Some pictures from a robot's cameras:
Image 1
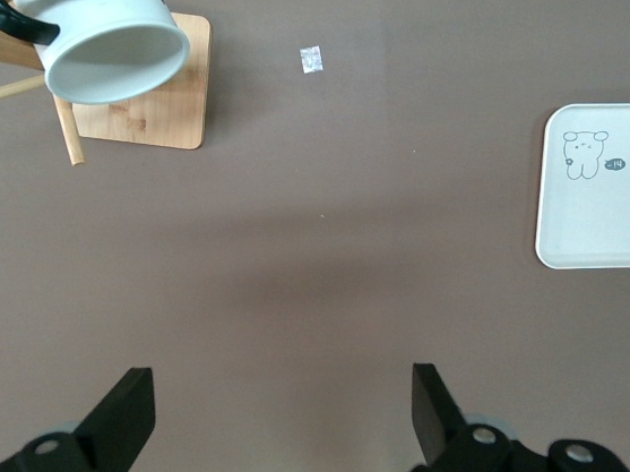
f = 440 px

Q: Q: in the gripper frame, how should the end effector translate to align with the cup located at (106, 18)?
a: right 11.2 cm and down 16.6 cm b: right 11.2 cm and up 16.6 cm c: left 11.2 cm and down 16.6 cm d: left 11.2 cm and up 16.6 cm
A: d: left 11.2 cm and up 16.6 cm
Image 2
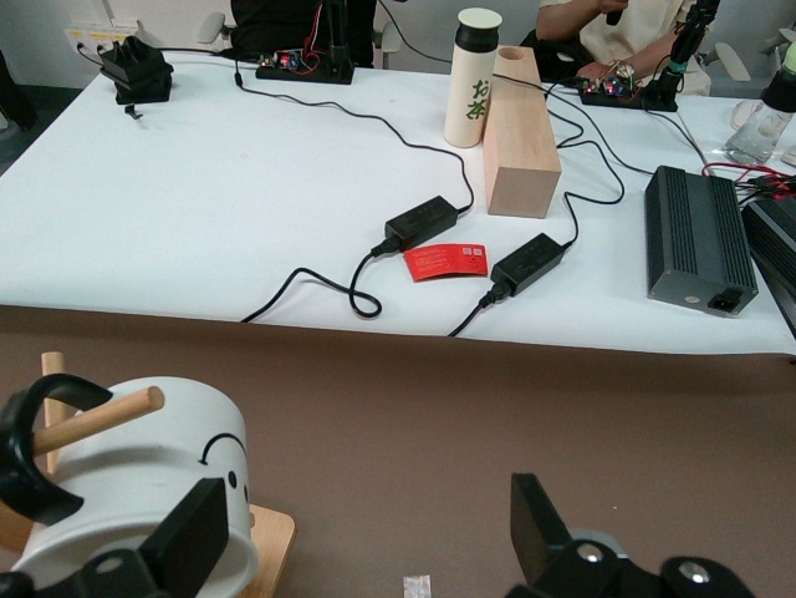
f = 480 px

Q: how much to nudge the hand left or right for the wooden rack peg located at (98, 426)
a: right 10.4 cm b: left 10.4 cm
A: b: left 10.4 cm
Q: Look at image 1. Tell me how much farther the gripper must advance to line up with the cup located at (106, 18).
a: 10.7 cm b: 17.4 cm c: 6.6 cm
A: a: 10.7 cm
